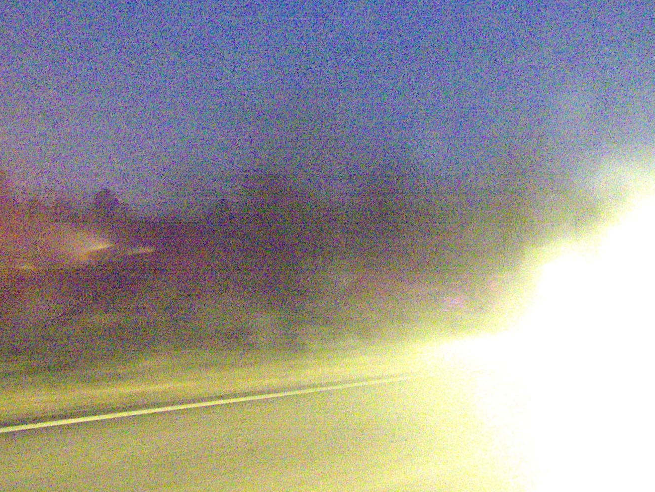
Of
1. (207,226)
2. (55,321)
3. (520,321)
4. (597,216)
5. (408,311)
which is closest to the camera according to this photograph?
(55,321)

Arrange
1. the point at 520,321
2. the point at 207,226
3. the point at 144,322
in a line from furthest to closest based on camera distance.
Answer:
the point at 520,321 → the point at 207,226 → the point at 144,322

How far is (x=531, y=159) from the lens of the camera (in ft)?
48.0

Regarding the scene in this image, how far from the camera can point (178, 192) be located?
976 cm

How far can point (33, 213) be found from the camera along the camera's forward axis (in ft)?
25.6

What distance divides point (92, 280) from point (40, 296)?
1.12m

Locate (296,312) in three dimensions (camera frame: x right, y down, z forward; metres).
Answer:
(-0.66, 1.35, 10.25)

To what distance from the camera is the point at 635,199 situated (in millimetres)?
19830

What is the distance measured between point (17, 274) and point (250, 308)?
411cm

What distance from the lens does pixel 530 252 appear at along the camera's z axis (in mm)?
15403

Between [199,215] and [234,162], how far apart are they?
1.39m

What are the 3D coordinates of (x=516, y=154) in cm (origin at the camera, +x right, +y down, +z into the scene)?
(568, -265, 1521)

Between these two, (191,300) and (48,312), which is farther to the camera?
(191,300)

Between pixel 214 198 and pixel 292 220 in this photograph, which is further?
pixel 292 220

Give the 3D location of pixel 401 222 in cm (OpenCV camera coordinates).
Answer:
(176, -54, 1194)

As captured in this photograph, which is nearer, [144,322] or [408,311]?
[144,322]

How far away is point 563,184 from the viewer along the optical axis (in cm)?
1782

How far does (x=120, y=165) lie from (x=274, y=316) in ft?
13.0

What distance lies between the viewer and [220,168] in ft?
31.9

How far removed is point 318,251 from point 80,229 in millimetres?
4820

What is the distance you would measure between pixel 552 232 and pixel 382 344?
352 inches

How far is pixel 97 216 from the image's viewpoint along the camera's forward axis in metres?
8.47

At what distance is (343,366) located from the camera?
23.9 ft
